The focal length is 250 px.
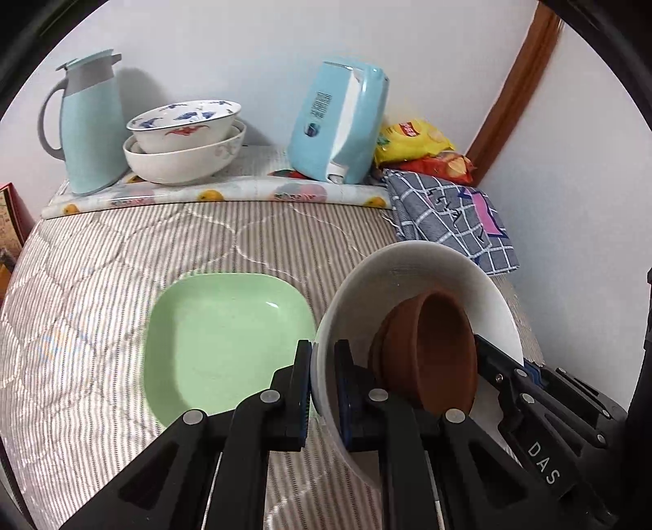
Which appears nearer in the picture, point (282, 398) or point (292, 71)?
point (282, 398)

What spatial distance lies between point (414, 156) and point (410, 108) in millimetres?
144

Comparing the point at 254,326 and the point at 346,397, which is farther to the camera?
the point at 254,326

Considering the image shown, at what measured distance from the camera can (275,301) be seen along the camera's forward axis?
9.06 inches

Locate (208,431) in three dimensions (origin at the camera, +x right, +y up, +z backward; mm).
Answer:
(-36, -47, -63)

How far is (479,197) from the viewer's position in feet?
1.36

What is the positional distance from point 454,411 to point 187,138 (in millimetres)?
358

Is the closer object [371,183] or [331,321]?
[331,321]

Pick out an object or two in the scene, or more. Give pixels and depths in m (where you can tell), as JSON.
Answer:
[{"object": "green square plate", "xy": [220, 343], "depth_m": 0.208}, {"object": "pale blue jug", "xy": [88, 126]}, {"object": "folded checked cloth", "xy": [452, 216], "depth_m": 0.376}, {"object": "blue kettle", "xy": [342, 118], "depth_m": 0.291}, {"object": "white bowl", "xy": [412, 269], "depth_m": 0.126}, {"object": "brown clay bowl", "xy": [432, 347], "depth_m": 0.125}]

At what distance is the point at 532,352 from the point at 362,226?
0.39 metres

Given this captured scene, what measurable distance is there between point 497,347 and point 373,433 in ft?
0.35

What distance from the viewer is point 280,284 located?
0.734ft

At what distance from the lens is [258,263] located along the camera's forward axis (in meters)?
0.28

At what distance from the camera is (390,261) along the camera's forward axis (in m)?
0.12

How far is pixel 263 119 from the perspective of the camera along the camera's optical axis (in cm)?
40.1

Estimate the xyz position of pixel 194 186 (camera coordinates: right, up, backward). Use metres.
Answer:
(-0.176, 0.134, -0.297)

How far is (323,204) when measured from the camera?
1.211 ft

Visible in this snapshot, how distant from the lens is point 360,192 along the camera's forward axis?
364 millimetres
